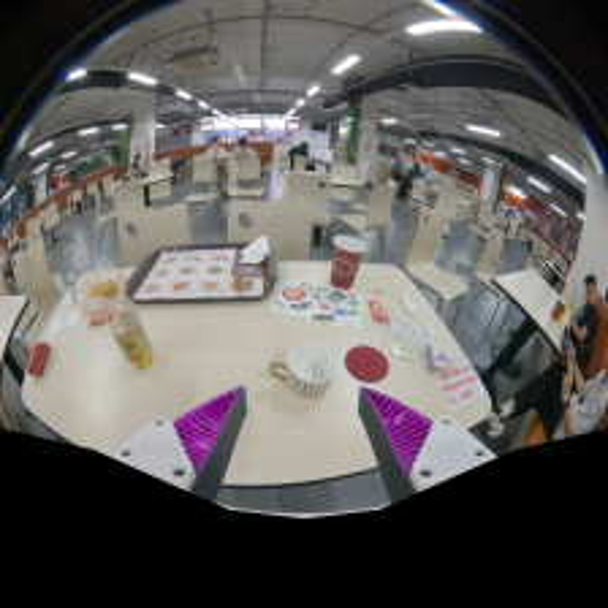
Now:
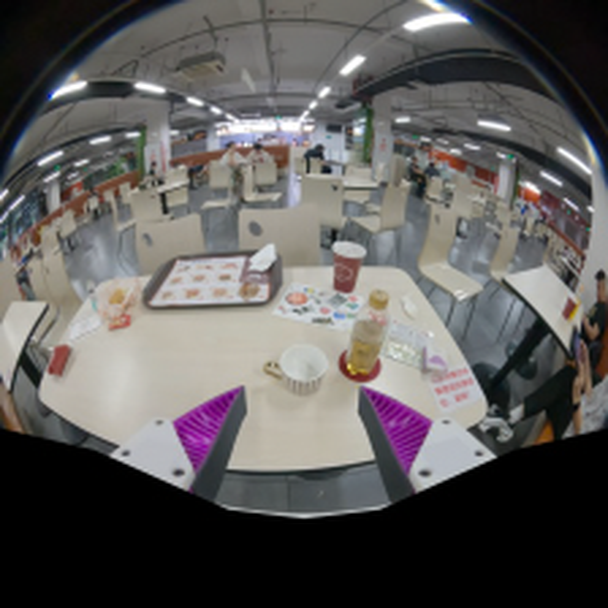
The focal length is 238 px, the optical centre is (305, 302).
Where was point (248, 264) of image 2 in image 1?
[240, 257]
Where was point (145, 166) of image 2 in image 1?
[129, 159]
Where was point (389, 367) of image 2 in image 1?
[395, 365]
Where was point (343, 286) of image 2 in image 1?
[342, 281]
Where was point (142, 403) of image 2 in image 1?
[129, 410]
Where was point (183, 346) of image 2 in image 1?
[172, 344]
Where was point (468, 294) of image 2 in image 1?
[454, 294]
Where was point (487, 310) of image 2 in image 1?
[471, 311]
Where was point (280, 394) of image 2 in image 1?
[287, 397]
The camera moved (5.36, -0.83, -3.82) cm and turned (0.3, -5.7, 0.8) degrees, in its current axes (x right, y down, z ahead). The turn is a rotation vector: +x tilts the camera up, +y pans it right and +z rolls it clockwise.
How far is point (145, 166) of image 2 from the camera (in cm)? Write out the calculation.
In image 1: (129, 159)
Lens distortion: too large to triangulate
Depth ≈ 477.5 cm
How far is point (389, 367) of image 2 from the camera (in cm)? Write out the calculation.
In image 1: (395, 365)
Lens distortion: too large to triangulate
Depth ≈ 46.1 cm
